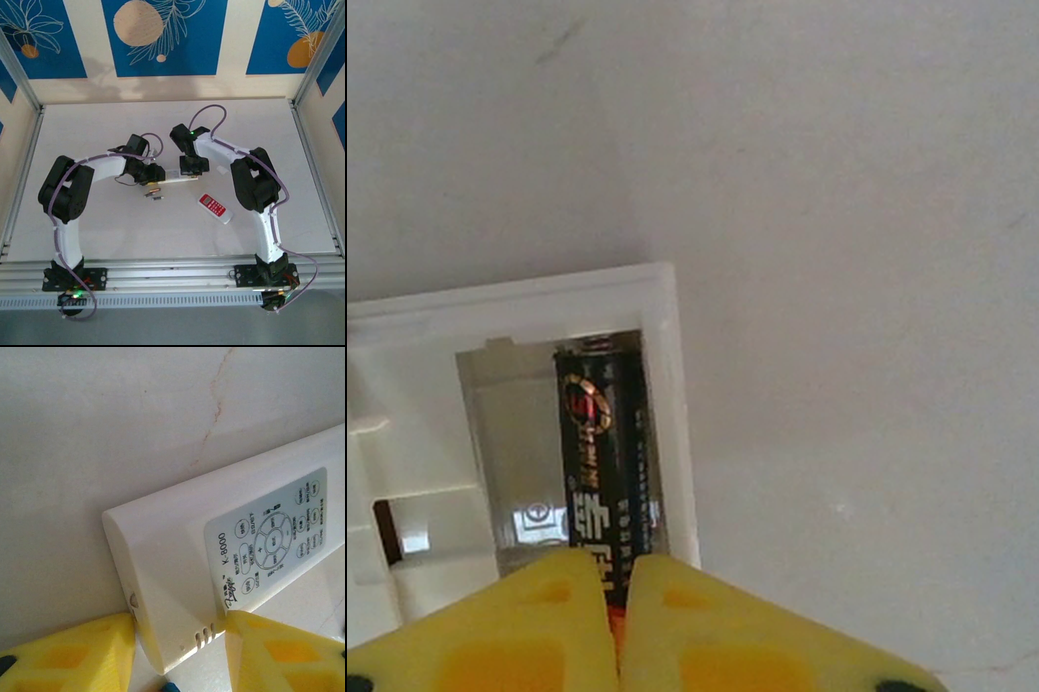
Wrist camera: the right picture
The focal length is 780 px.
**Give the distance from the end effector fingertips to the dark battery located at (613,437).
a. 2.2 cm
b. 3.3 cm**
a

